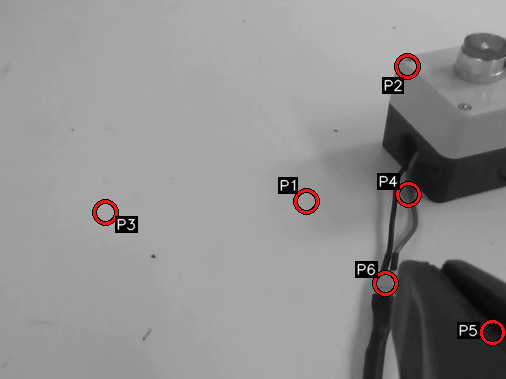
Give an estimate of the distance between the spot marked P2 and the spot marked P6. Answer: 136 millimeters.
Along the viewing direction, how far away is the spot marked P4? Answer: 309 millimeters.
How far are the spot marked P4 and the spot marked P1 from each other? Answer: 65 millimeters.
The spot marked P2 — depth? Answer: 297 millimeters.
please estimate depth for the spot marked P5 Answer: 84 millimeters.
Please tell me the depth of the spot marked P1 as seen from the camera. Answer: 313 millimeters.
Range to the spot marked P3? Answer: 318 millimeters.
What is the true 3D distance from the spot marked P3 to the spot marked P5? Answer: 272 millimeters.
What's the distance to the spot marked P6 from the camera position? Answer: 254 millimeters.
